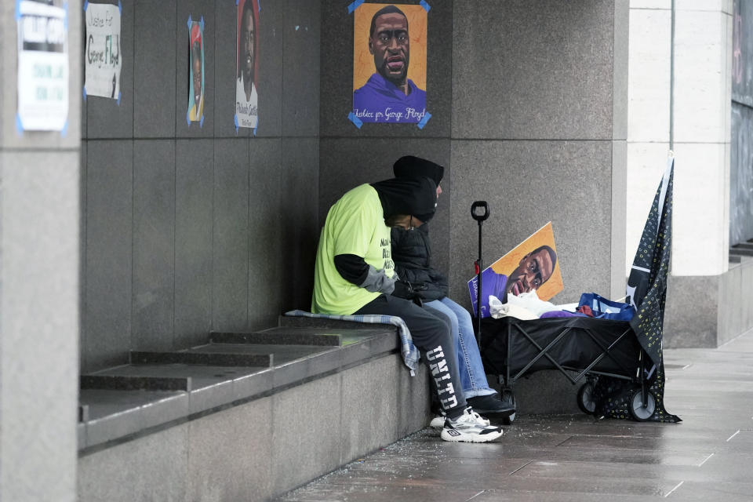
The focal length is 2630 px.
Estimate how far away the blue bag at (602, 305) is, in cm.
1821.9
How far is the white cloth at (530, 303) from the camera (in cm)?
1821.9
